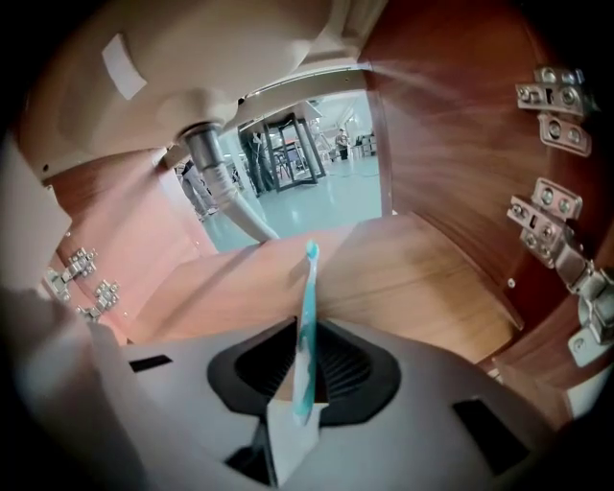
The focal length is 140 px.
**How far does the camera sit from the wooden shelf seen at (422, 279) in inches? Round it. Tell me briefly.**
Roughly 5 inches from the viewpoint.

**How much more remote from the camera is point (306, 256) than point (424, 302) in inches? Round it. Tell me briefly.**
4 inches, approximately.

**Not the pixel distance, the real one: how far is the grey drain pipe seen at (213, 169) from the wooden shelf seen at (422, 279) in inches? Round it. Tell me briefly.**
10 inches or so.

